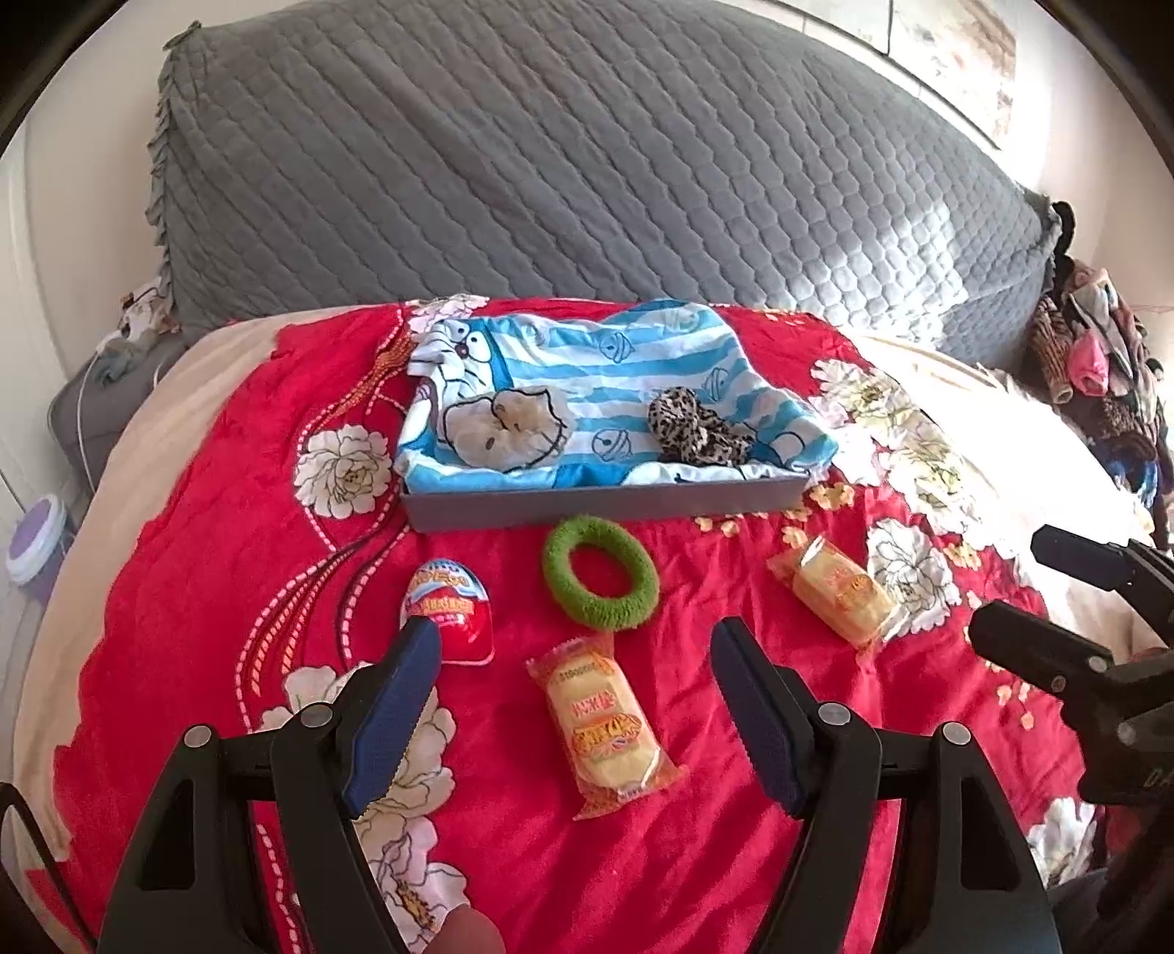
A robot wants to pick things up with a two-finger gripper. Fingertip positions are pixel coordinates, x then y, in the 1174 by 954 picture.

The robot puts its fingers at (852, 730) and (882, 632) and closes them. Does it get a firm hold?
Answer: No

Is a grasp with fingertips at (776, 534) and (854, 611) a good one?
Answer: No

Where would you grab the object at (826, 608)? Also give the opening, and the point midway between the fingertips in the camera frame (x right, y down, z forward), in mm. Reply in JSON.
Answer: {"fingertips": [[776, 596], [847, 550]], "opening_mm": 82, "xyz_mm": [165, 49, 286]}

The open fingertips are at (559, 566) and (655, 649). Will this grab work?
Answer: No

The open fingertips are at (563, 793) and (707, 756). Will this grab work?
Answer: No

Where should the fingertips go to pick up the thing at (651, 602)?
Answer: [[523, 681], [682, 671]]

